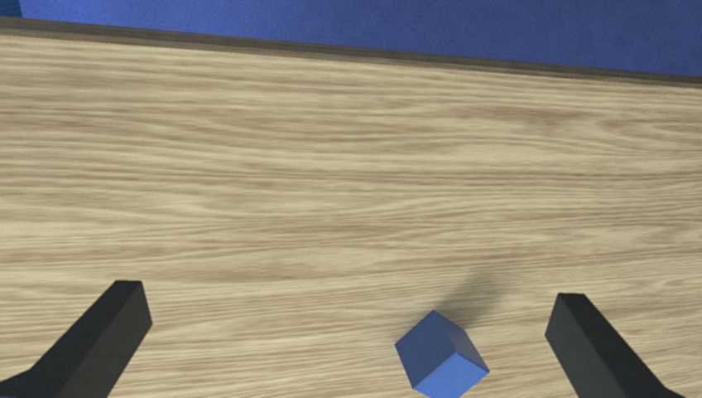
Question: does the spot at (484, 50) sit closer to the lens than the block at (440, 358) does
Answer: no

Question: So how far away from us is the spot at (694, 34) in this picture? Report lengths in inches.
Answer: Approximately 45.5 in.

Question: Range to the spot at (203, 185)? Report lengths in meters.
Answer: About 0.167 m.

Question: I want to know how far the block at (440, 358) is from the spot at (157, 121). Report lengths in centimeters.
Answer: Approximately 17.3 cm.

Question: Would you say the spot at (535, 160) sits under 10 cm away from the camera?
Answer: no

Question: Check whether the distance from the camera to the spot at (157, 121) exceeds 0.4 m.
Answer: no

